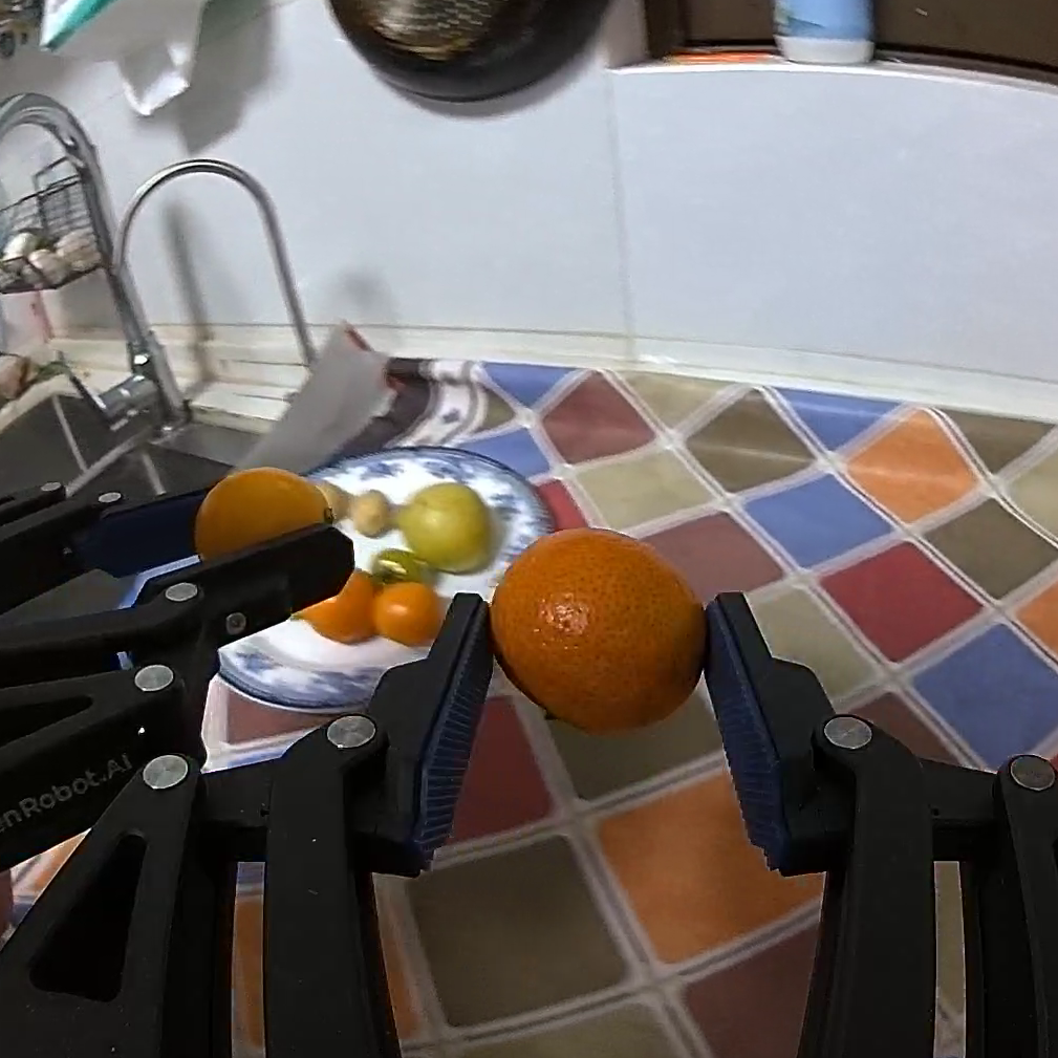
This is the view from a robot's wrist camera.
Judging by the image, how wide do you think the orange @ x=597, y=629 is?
Roughly 1.6 inches.
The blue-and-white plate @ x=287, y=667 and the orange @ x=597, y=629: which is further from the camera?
The blue-and-white plate.
